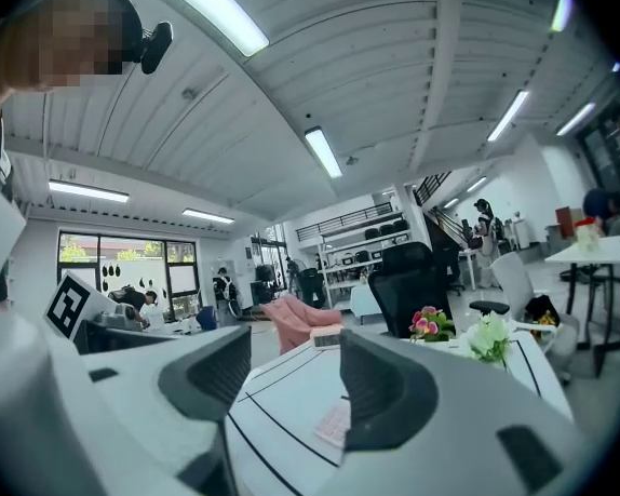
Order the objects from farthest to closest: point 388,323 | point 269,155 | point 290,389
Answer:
point 269,155
point 388,323
point 290,389

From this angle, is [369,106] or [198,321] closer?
[369,106]

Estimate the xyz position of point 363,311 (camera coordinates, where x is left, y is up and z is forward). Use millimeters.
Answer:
(-857, -1004, 2441)

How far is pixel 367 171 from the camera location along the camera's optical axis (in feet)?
10.570

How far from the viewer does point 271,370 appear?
470mm

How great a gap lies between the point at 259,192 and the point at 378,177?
2689 mm

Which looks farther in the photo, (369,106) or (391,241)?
(391,241)

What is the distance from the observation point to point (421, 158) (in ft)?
8.651

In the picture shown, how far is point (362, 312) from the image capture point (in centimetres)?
244.7

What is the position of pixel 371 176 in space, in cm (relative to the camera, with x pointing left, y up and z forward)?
(-140.7, 162.6, 349.1)

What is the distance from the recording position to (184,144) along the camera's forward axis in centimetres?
147.6

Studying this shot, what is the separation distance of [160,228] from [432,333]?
4.791 meters

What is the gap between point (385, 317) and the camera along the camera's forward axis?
901 millimetres

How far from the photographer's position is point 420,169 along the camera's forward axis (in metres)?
3.163

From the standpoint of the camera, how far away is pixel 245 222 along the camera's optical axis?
13.941 feet

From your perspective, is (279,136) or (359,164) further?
(359,164)

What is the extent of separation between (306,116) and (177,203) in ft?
9.300

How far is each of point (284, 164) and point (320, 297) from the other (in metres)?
2.486

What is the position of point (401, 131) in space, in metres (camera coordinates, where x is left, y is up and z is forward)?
(-1.478, 1.851, 2.136)

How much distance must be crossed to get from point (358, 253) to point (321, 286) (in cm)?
101.9

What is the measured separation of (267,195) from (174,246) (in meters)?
2.878

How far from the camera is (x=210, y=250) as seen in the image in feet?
13.526

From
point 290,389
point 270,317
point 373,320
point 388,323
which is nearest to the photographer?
point 290,389
